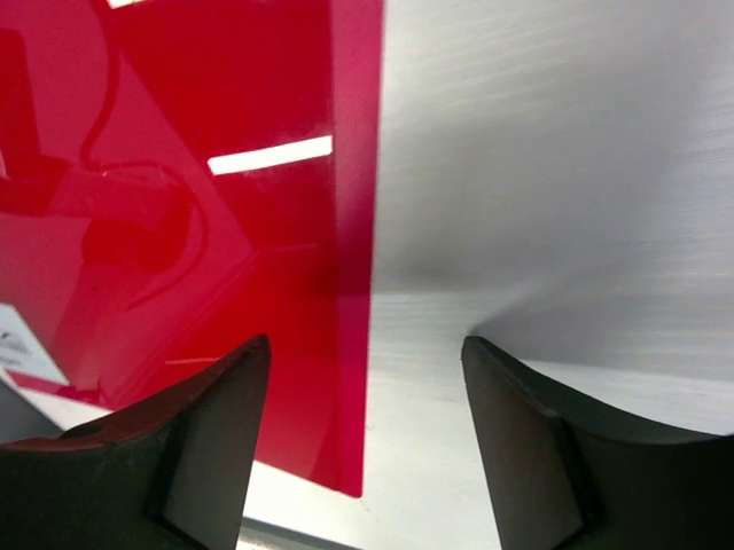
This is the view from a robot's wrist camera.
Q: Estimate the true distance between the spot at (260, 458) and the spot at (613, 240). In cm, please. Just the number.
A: 23.3
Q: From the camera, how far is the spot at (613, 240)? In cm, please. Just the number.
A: 11.2
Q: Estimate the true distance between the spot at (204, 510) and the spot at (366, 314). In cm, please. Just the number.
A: 8.2
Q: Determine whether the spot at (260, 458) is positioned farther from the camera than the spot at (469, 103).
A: yes
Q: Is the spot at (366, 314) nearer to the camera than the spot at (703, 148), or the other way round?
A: spot at (703, 148)
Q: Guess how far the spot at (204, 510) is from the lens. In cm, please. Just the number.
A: 9.2
